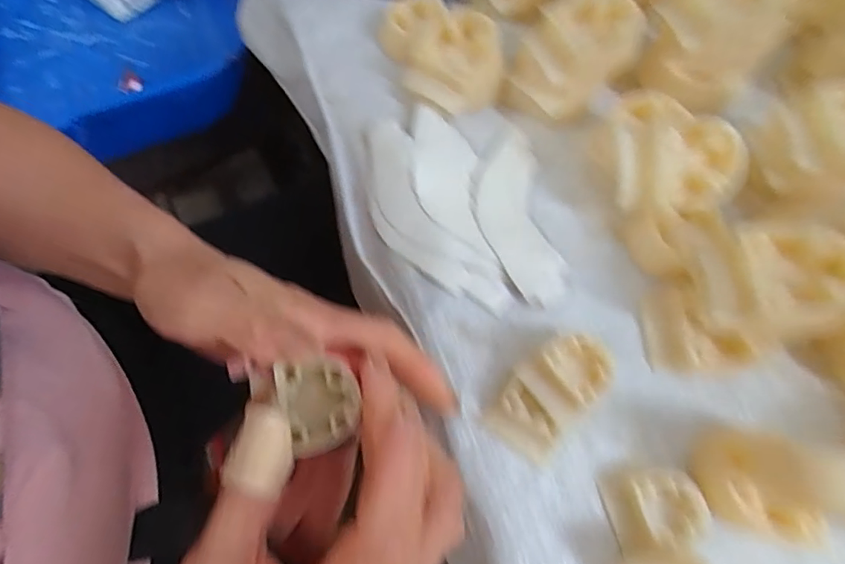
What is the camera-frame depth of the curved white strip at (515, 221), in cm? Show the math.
Opposite edges: (498, 133), (547, 304)
Actual size across the view: about 10.8 cm
Size in the image = sqrt((547 - 498)^2 + (304 - 133)^2) = 178 px
Focal length: about 500 px
Distance = focal length * actual size / size in the image = 500 * 10.8 / 178 = 30.3 cm
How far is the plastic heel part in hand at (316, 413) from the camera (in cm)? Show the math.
Opposite edges: (307, 357), (334, 449)
Actual size across the view: about 3.4 cm
Size in the image = sqrt((334 - 307)^2 + (449 - 357)^2) = 96 px
Distance = focal length * actual size / size in the image = 500 * 3.4 / 96 = 17.7 cm
